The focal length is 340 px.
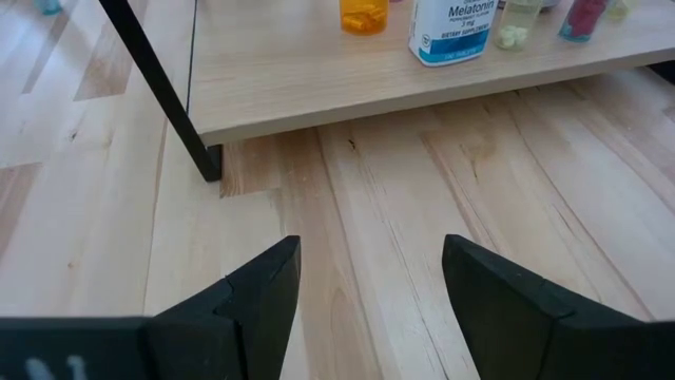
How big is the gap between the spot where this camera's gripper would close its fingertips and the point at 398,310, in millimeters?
96

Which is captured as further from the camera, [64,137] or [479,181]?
[64,137]

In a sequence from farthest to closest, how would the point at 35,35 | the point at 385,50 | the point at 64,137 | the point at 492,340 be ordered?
the point at 35,35 → the point at 64,137 → the point at 385,50 → the point at 492,340

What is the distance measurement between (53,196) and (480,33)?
1.047 feet

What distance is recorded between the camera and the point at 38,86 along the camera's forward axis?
0.330 m

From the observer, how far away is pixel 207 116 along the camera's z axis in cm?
22.5

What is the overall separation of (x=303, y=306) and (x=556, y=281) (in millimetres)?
145

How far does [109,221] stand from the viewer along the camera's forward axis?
0.763 ft

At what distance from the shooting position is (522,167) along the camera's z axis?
0.817 feet

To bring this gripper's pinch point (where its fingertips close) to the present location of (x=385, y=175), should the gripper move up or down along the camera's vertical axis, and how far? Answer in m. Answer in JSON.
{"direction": "up", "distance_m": 0.030}

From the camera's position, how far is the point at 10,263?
0.215 meters

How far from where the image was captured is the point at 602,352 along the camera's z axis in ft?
0.158

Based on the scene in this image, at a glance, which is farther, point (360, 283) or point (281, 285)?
point (360, 283)

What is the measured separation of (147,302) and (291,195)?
107mm

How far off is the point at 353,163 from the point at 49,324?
226 mm

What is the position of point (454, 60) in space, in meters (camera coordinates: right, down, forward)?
(0.076, -0.092, 0.243)

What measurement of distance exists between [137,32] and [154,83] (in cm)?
2.8

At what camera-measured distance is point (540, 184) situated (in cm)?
23.9

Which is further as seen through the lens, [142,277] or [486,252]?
[142,277]

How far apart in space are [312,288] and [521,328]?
5.78 inches

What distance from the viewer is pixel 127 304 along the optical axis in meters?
0.197

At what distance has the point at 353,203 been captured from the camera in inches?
9.27

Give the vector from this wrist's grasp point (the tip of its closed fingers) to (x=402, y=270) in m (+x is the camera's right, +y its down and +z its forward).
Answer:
(0.023, 0.028, 0.096)

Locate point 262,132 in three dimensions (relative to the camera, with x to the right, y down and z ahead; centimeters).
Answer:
(-5.5, -3.8, 22.5)

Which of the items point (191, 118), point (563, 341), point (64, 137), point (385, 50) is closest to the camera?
point (563, 341)

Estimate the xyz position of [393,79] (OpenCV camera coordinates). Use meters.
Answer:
(0.033, -0.078, 0.242)

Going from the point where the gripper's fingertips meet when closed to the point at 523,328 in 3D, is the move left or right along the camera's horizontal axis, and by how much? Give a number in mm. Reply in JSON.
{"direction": "right", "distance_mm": 24}
